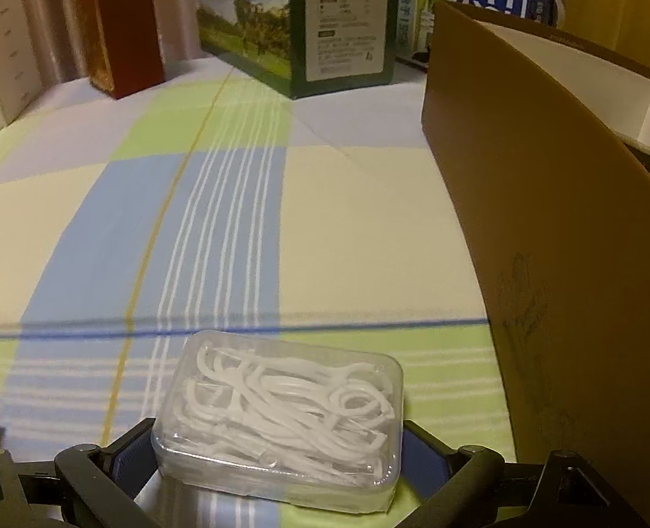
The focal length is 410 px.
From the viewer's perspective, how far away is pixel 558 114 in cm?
12.9

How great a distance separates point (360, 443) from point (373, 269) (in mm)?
118

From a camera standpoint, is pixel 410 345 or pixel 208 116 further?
pixel 208 116

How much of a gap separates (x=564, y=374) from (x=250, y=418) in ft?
0.350

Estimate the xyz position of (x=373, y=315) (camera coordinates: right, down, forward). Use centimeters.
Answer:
(2.3, 2.4, 19.9)

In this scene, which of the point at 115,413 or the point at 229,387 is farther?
the point at 115,413

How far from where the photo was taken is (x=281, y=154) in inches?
12.00

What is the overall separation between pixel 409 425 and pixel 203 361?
0.071 m

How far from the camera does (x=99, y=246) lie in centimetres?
22.8

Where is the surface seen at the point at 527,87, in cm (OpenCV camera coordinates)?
(8.6, -7.7, 15.1)

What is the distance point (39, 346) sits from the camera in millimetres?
174

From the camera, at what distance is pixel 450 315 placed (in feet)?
0.662

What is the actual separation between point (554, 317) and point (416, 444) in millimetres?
70

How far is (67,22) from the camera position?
0.978 metres

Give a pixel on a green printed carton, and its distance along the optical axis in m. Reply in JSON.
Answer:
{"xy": [302, 18], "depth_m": 0.332}

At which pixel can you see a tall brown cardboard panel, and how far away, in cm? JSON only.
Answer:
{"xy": [558, 252], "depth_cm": 13.4}

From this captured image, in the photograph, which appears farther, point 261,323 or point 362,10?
point 362,10

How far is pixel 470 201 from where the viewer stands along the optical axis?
23.5 cm

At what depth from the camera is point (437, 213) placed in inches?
10.27

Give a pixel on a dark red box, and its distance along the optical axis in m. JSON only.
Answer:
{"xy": [126, 33], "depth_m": 0.365}
